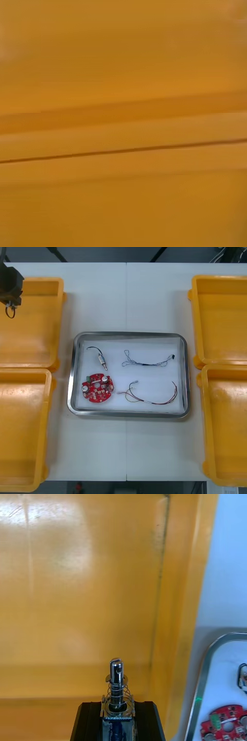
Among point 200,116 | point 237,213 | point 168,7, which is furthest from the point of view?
point 237,213

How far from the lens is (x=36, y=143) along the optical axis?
0.693 ft

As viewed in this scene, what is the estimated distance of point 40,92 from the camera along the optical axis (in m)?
0.270

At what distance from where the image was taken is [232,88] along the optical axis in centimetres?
27.4

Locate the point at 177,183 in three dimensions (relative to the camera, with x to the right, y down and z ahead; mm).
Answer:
(39, 44, 282)

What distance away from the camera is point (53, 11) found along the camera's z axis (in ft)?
0.863

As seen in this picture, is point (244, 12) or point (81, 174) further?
point (244, 12)

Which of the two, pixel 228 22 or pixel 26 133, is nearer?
pixel 26 133

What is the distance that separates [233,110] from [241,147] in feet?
0.067

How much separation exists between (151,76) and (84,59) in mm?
47

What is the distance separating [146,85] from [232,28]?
66 mm

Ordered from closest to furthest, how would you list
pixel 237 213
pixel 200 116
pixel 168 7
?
pixel 200 116
pixel 168 7
pixel 237 213

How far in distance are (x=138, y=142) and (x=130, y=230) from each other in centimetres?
10.2

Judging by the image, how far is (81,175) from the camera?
0.215 metres

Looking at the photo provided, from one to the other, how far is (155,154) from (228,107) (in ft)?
0.159

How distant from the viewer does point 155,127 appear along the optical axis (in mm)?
210

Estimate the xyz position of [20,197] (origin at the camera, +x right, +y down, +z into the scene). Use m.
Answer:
(-0.077, 0.056, 0.280)

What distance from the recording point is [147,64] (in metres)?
0.269

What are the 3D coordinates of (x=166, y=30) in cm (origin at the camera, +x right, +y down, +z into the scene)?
(2.8, -6.0, 26.7)

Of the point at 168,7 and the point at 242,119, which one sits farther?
the point at 168,7

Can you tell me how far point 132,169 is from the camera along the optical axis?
21.5 cm

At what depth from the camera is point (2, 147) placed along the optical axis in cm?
21.1

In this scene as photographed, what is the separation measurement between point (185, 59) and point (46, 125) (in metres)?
0.106
